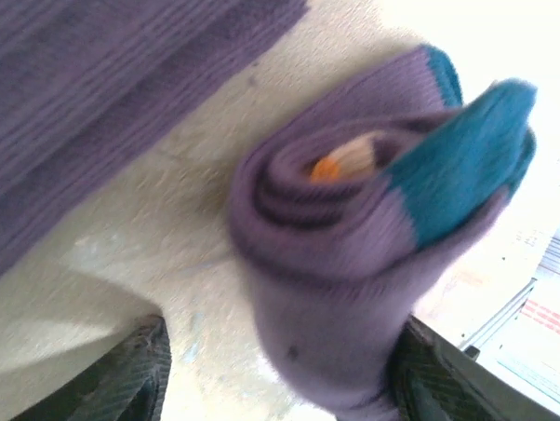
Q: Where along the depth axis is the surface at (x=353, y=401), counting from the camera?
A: 8.7 cm
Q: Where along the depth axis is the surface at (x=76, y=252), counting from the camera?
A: 7.2 cm
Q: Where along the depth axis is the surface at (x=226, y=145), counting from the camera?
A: 8.5 cm
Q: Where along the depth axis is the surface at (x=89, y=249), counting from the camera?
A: 7.4 cm
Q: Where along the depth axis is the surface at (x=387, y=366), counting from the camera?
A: 8.6 cm
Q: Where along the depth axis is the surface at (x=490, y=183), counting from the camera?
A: 7.8 cm
